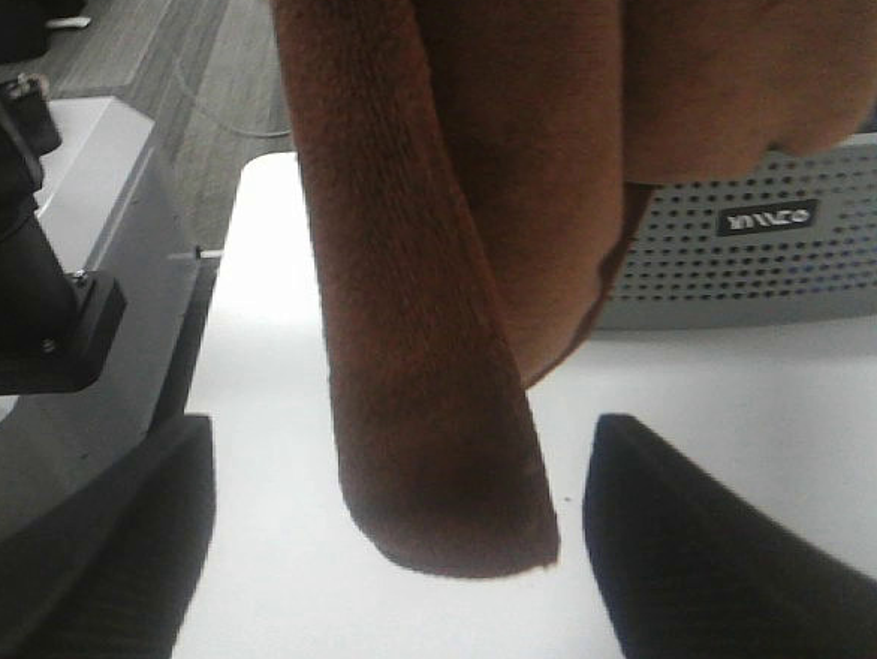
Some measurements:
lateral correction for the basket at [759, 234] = Right
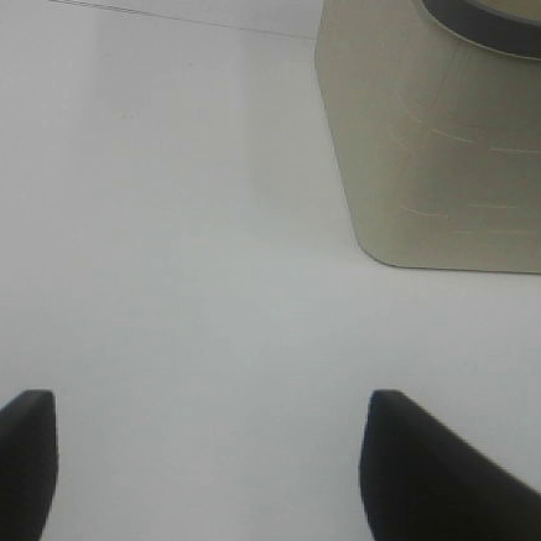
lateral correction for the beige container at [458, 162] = Right
